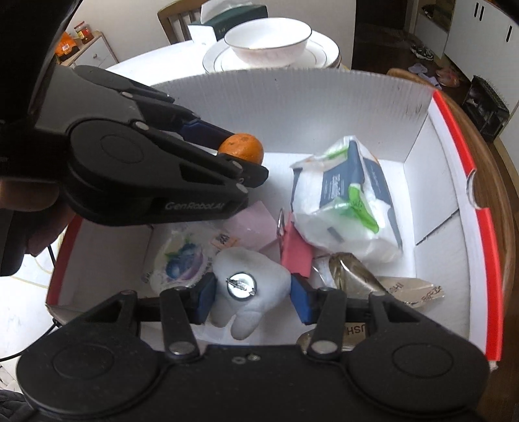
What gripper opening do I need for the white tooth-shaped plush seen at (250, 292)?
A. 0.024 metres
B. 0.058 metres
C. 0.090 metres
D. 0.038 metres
D

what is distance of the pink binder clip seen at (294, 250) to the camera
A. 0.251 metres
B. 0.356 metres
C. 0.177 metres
C

